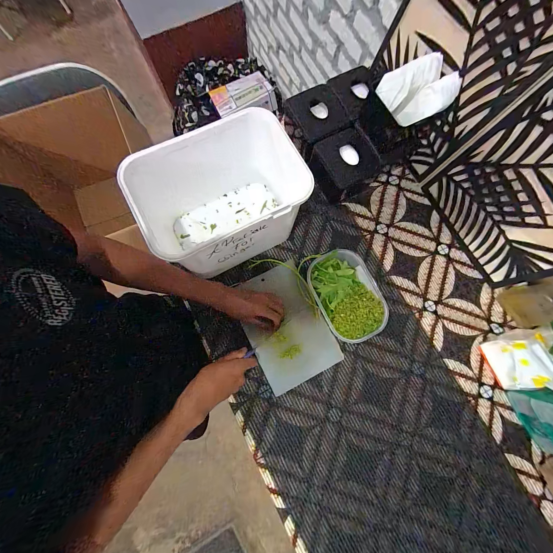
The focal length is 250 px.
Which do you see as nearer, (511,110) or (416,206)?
(511,110)

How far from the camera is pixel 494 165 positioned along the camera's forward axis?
1.627 feet

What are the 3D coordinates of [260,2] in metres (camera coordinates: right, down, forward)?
(-0.077, -1.332, 1.208)

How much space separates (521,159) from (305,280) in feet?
1.492

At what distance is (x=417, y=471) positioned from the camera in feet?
1.671

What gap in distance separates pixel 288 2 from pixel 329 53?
290 mm

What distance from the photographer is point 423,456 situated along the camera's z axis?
1.686 ft

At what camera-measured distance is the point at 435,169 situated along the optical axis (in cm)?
59.4

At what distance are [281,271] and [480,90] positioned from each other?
504 mm

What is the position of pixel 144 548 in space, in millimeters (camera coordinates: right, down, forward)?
(-659, 1356, 1242)

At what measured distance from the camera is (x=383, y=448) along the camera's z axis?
0.516 meters

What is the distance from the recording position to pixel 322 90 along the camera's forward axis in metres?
0.593

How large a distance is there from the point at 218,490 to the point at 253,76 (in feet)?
7.224

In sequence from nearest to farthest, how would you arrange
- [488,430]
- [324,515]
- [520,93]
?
[520,93]
[324,515]
[488,430]

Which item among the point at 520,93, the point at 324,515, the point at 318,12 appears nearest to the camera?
the point at 520,93

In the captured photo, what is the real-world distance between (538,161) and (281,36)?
131.7cm

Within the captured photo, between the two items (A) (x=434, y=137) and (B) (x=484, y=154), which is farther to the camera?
(A) (x=434, y=137)

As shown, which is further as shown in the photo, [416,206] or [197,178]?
[416,206]

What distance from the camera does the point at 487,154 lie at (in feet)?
1.632

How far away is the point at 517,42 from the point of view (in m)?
0.394

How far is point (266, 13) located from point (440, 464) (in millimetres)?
1872

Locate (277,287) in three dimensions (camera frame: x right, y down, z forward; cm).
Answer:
(0.2, 2.6, 56.2)

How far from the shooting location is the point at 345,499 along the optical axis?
1.608 feet
